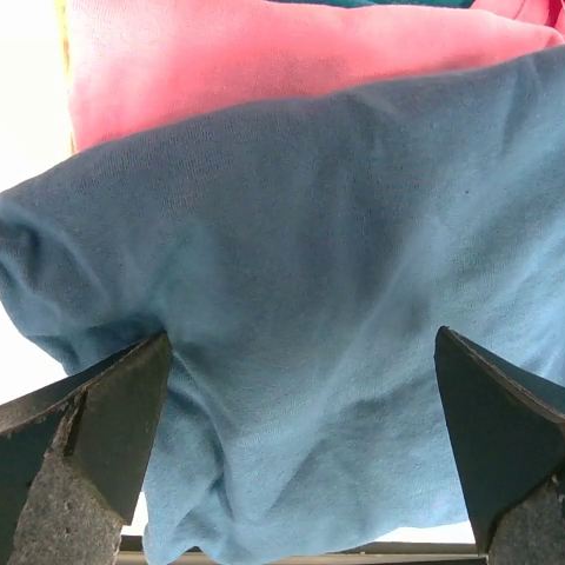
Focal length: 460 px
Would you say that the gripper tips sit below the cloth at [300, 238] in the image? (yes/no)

Yes.

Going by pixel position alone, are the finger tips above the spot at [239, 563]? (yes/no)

Yes.

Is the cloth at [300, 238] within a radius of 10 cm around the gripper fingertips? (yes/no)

Yes.

